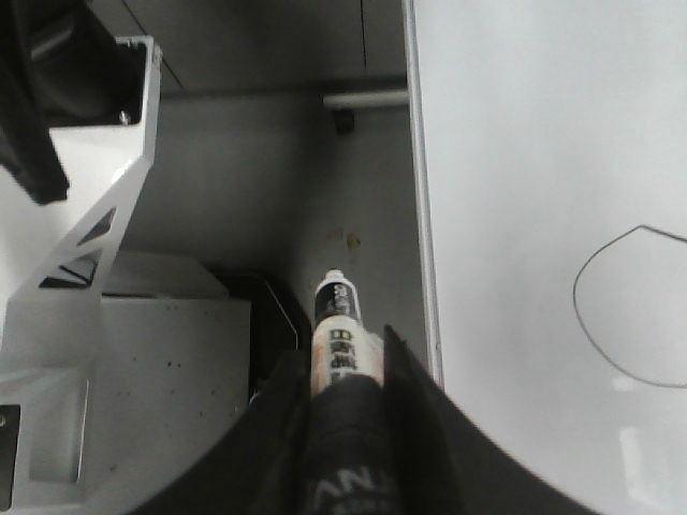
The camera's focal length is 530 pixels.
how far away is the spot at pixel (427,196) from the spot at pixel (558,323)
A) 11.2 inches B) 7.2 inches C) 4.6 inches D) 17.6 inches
B
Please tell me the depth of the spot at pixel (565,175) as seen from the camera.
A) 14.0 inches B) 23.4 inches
A
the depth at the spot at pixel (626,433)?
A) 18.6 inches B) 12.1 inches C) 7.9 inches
B
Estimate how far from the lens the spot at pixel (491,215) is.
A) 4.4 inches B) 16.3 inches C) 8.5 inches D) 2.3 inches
B
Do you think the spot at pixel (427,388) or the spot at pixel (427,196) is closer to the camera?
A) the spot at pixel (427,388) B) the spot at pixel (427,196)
A
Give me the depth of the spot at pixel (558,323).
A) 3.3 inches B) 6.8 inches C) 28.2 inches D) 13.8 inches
D
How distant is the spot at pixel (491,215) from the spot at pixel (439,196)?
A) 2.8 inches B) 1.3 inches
A
